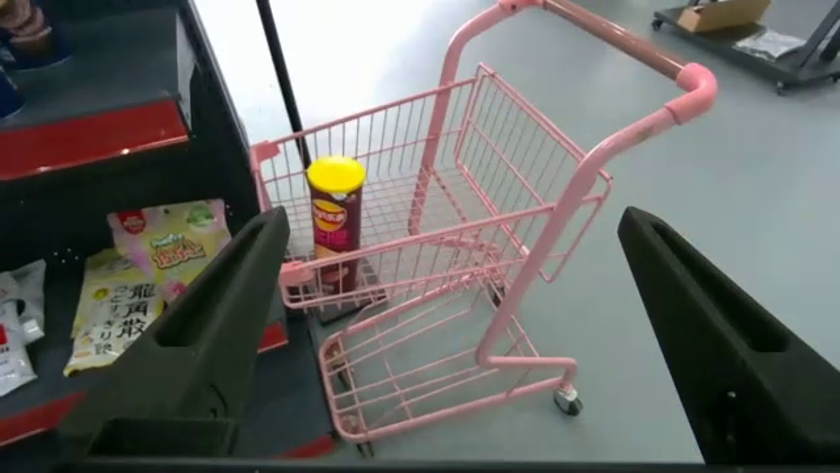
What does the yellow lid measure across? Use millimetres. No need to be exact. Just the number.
70
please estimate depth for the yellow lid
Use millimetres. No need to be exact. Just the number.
528
